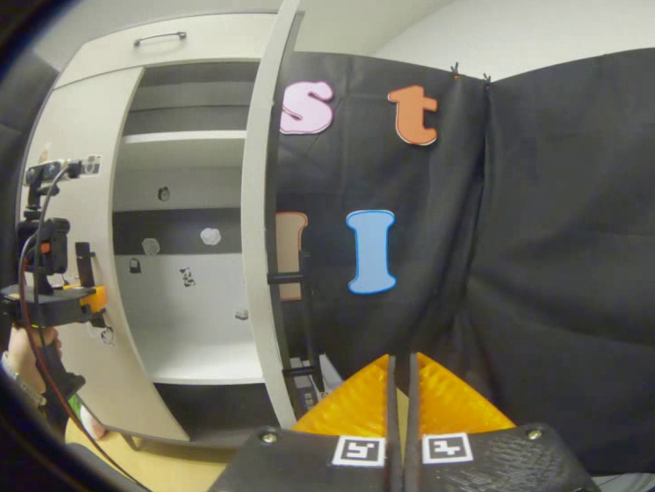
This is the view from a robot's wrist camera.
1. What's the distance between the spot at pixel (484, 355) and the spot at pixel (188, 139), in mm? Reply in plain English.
The spot at pixel (484, 355) and the spot at pixel (188, 139) are 1034 mm apart.
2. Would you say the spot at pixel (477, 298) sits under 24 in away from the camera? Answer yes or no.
no
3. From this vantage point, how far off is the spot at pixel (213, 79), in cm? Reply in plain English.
Seen from the camera, the spot at pixel (213, 79) lies at a depth of 47.5 cm.
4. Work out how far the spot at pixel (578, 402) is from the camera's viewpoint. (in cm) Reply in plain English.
Relative to the camera, the spot at pixel (578, 402) sits at a depth of 42.1 cm.
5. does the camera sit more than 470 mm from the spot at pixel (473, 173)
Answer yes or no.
yes
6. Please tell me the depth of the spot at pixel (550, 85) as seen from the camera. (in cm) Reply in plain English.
The spot at pixel (550, 85) is at a depth of 54.3 cm.
